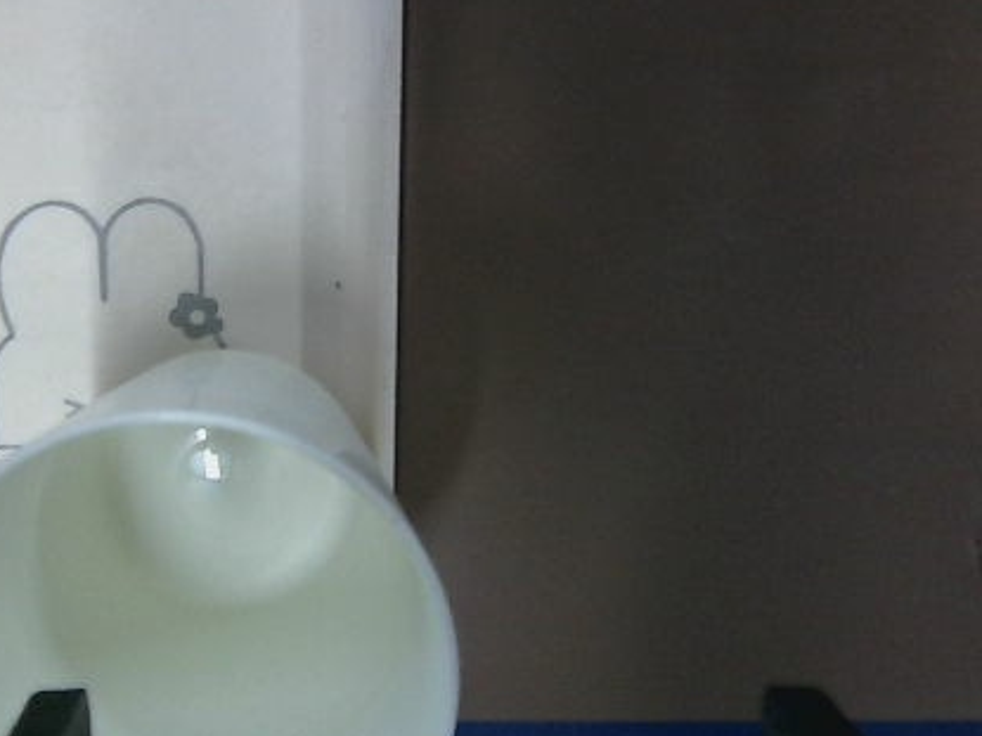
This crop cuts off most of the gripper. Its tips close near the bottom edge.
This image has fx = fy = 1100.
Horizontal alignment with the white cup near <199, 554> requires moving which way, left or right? left
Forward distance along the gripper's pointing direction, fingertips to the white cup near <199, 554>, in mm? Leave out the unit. 75
